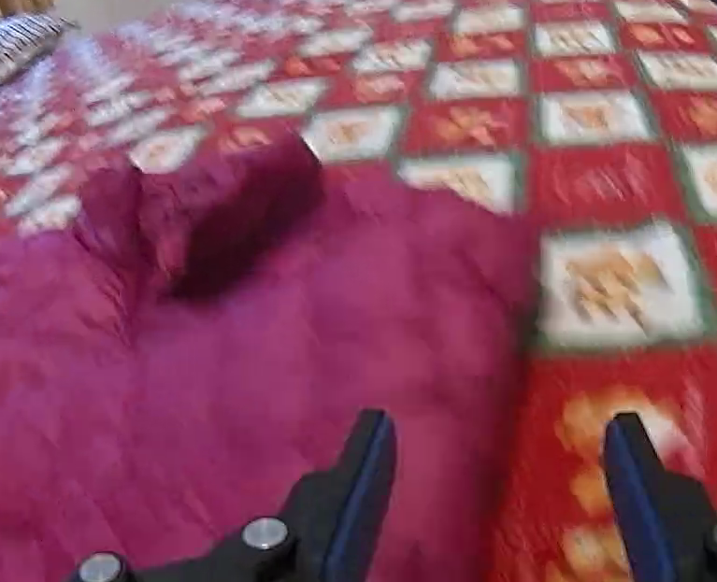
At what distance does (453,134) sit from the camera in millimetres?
416

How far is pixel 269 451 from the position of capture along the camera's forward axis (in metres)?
0.207

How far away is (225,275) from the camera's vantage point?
1.010ft

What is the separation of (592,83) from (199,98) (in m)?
0.430

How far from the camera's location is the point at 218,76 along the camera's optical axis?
0.679m

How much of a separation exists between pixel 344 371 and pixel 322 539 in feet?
0.459

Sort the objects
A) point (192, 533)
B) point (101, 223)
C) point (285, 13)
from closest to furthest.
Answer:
point (192, 533) → point (101, 223) → point (285, 13)

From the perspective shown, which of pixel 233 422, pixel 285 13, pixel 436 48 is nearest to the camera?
pixel 233 422

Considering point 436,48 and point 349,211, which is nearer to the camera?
point 349,211

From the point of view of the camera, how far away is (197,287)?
0.309 meters

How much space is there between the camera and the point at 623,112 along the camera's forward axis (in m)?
0.386

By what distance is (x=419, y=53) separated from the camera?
574 millimetres

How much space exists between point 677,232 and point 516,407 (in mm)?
143

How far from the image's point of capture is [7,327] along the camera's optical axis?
319 mm

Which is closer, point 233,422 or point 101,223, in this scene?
point 233,422

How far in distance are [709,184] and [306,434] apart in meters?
0.276

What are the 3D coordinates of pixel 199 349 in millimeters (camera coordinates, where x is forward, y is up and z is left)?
(266, -28, 77)

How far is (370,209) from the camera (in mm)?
313

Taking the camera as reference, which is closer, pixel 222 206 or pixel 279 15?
pixel 222 206

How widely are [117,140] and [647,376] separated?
59.0 centimetres

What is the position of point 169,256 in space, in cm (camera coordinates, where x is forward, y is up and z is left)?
(33.9, 2.0, 11.7)

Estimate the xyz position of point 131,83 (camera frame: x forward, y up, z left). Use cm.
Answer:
(79.0, 30.5, 36.1)

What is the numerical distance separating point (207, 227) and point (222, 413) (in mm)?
98
